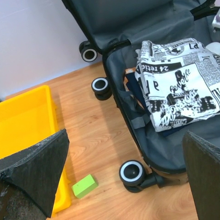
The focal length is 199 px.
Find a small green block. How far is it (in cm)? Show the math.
Location: (83, 185)
Opposite edges: (74, 194), (94, 179)
Apparent span = √((94 - 74)² + (194 - 179)²) = 25 px
True span ≈ 5.3 cm
Distance = focal length × true span / apparent span = 199 × 5.3 / 25 = 42.2 cm
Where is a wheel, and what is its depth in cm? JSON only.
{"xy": [132, 173], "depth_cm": 40.0}
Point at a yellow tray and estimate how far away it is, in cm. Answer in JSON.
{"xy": [6, 128], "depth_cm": 60.7}
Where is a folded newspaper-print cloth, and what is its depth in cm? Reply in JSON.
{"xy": [190, 78], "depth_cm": 45.9}
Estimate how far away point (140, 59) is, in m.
0.514
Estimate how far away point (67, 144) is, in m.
0.148
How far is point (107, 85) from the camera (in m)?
0.567
